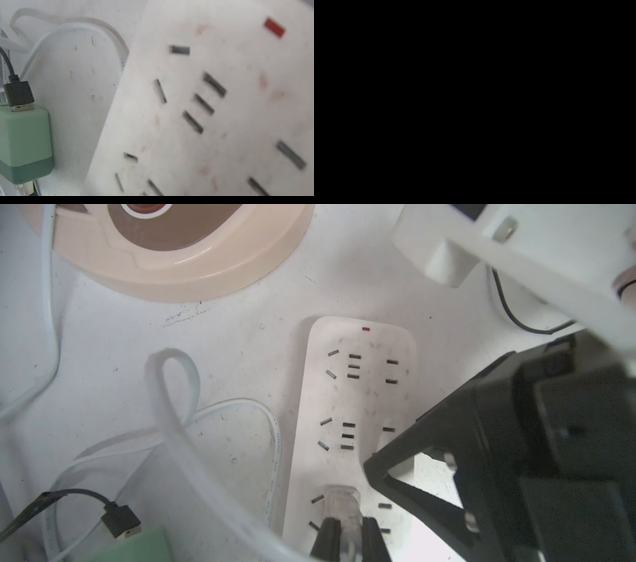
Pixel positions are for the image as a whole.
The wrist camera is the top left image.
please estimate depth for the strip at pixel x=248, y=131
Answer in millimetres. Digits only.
68

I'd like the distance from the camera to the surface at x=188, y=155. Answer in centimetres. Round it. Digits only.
8

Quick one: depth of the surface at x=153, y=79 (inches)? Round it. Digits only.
3

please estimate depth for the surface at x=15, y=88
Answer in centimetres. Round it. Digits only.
17

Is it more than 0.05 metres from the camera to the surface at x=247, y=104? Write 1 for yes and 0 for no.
1

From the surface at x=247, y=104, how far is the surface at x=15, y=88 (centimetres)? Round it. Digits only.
15

